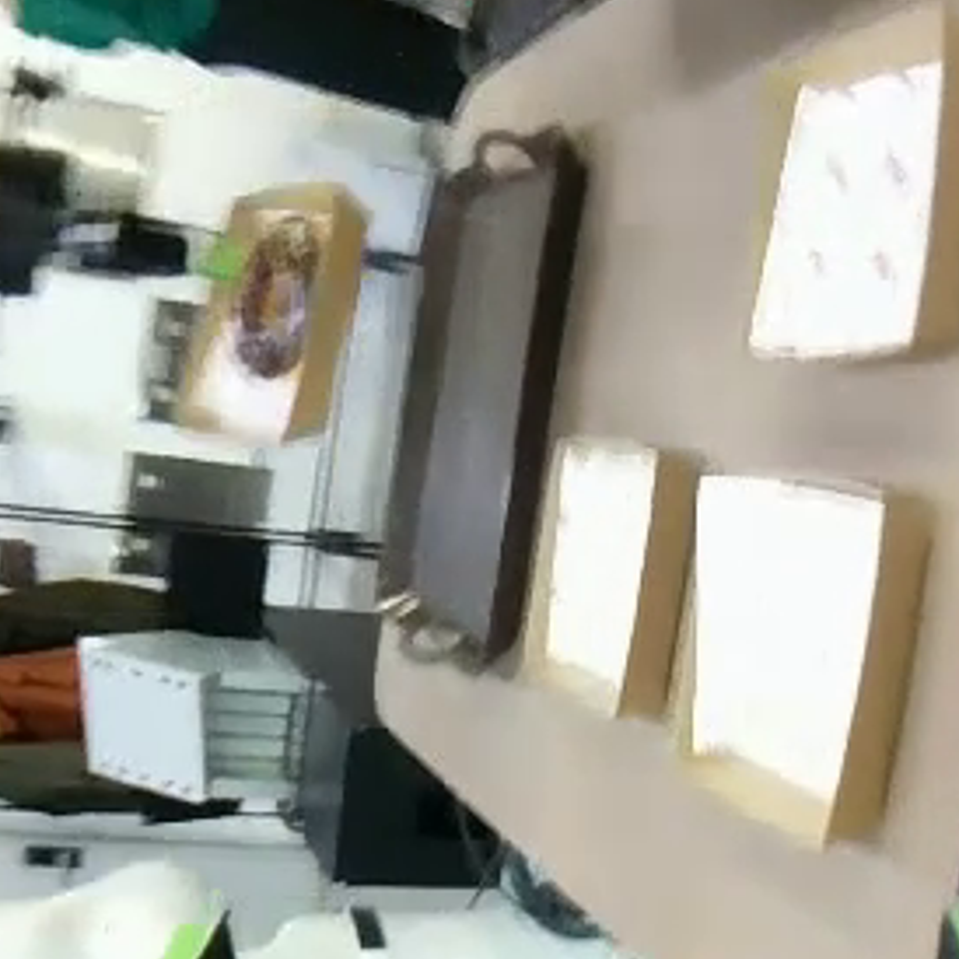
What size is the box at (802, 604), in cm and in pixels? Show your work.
True span ≈ 14.7 cm
Edge pixels: (776, 823), (818, 483)
Span in pixels = √((818 - 776)² + (823 - 483)²) = 343 px
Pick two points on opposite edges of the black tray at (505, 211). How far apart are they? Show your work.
True span ≈ 41.3 cm
Edge pixels: (443, 659), (514, 139)
Span in pixels = √((514 - 443)² + (659 - 139)²) = 525 px
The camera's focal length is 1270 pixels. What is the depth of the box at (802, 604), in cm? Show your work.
Depth = focal length × true span / span in pixels = 1270 × 14.7 / 343 = 54.4 cm
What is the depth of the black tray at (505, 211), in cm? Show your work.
Depth = focal length × true span / span in pixels = 1270 × 41.3 / 525 = 99.9 cm
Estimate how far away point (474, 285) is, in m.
1.020
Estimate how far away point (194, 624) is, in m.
2.591
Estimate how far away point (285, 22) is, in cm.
262.0
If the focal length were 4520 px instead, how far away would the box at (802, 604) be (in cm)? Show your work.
Depth = focal length × true span / span in pixels = 4520 × 14.7 / 343 = 193.7 cm
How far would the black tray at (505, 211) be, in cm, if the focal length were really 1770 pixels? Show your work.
Depth = focal length × true span / span in pixels = 1770 × 41.3 / 525 = 139.2 cm
